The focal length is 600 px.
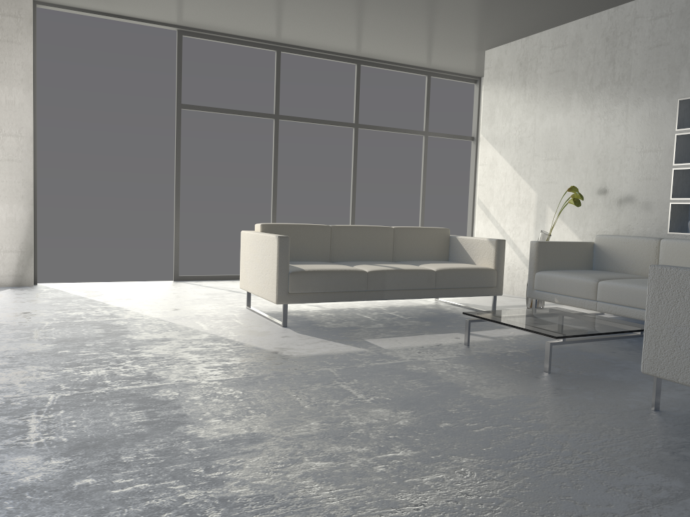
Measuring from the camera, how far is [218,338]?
3469 mm

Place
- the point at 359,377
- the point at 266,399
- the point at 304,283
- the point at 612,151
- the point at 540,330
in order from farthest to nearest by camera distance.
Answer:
the point at 612,151 → the point at 304,283 → the point at 540,330 → the point at 359,377 → the point at 266,399

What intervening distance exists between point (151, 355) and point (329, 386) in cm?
100

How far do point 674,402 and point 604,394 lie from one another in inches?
10.9

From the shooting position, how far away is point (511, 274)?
234 inches

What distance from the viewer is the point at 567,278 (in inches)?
166

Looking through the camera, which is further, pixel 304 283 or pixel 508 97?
pixel 508 97

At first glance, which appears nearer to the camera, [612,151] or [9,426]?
[9,426]

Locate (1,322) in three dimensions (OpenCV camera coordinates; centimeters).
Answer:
(-212, 40, 368)

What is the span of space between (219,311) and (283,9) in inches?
107

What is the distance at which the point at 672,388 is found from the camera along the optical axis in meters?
2.75

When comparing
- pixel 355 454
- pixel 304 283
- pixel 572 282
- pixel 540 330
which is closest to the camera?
pixel 355 454

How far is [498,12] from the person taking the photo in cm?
508

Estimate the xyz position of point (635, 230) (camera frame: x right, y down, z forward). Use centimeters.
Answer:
(228, -22, 469)

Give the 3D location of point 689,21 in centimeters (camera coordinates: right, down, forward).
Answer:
(248, -170, 429)

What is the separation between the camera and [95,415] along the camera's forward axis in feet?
7.02

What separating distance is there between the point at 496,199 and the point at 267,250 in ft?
9.95

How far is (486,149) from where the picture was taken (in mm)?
6257

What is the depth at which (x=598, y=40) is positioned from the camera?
4.99 metres

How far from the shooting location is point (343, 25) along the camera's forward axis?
18.3 feet

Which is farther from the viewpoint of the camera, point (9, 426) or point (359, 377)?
point (359, 377)

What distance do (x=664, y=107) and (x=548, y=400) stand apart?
303 cm

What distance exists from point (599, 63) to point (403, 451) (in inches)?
168
